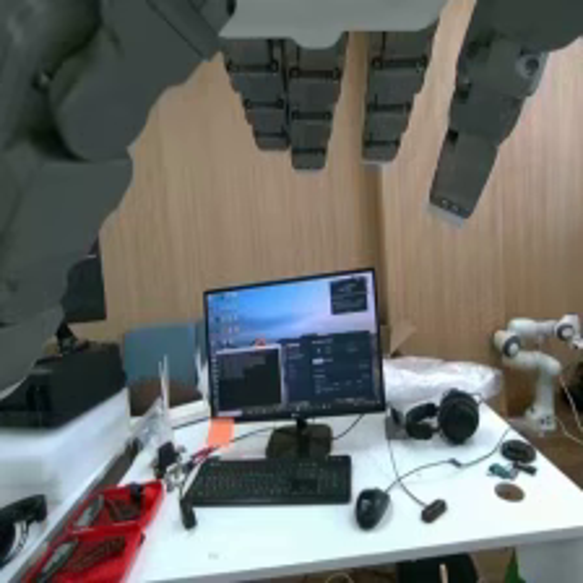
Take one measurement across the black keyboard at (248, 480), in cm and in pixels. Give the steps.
True span: about 43.1 cm
Endpoints: (193, 482), (349, 479)
Span in the image = sqrt((349 - 193)^2 + (482 - 479)^2) = 156 px
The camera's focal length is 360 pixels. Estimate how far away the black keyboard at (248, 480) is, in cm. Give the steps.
Depth = focal length * true span / span in the image = 360 * 43.1 / 156 = 99.5 cm
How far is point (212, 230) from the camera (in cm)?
280.3
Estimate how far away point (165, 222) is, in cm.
282.0
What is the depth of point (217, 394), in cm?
113.2
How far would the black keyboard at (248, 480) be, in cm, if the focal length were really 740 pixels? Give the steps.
Depth = focal length * true span / span in the image = 740 * 43.1 / 156 = 204.4 cm
